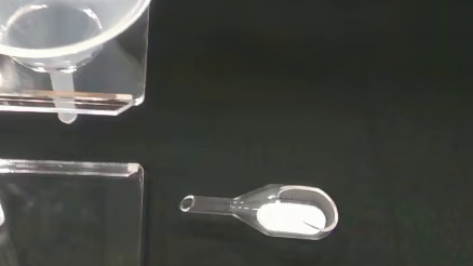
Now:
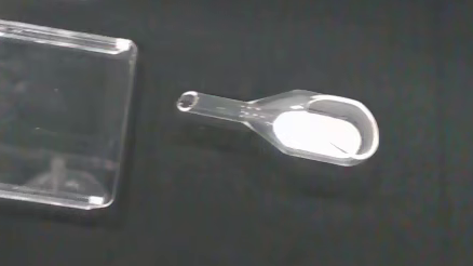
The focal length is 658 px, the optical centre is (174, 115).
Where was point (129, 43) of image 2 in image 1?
[137, 166]
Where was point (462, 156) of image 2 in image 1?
[408, 223]
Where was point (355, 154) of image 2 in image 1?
[323, 228]
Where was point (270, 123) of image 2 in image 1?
[254, 214]
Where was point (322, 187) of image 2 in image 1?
[301, 259]
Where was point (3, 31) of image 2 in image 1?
[40, 168]
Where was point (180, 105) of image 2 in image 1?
[182, 207]
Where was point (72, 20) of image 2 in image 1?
[91, 154]
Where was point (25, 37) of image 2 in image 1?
[59, 171]
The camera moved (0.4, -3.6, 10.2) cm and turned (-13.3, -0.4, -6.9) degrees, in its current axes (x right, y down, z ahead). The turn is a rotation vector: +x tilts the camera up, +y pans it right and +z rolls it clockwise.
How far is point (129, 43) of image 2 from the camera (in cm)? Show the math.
Same point in image 1: (137, 166)
Lens distortion: small
With the camera's turn undone = (137, 166) rotated by (13.3, 0.4, 6.9) degrees = (145, 8)
Shift in y = 8 - 43 = -35 px
Pixels from centre = 8 - 115 = -107 px
Depth = (focal length · move down - pixels from centre · move ahead) / shift = (658 · (-3.6) - (-107) · 10.2) / (-35) = (-2368.8 - (-1091.4)) / (-35) = -1277.4 / (-35) = 36.5 cm
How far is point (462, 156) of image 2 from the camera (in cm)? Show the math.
Same point in image 1: (408, 223)
Lens distortion: small
With the camera's turn undone = (408, 223) rotated by (13.3, 0.4, 6.9) degrees = (404, 97)
Shift in y = 97 - 156 = -59 px
Pixels from centre = 97 - 115 = -18 px
Depth = (focal length · move down - pixels from centre · move ahead) / shift = (658 · (-3.6) - (-18) · 10.2) / (-59) = (-2368.8 - (-183.6)) / (-59) = -2185.2 / (-59) = 37.0 cm
